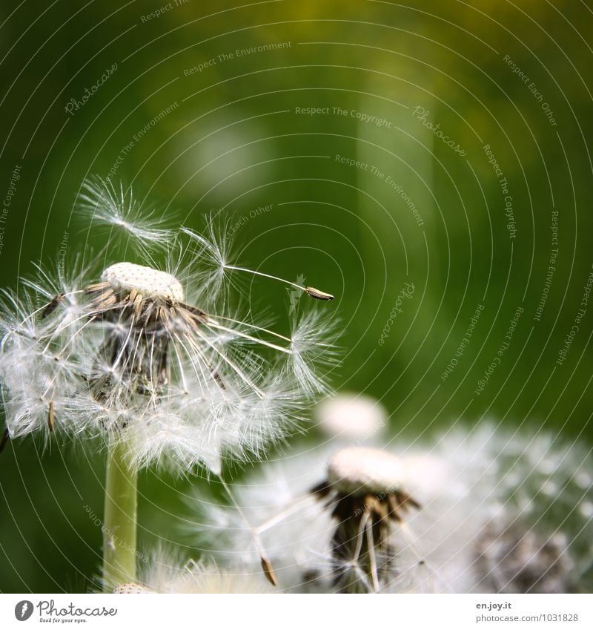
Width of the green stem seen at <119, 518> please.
0.5 cm.
